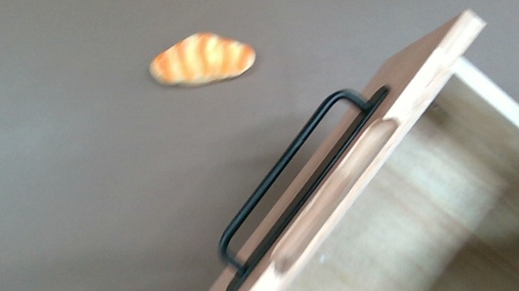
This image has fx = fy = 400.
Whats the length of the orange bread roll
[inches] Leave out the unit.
5.3
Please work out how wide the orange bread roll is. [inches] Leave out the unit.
2.5
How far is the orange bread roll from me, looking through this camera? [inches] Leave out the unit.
20.3
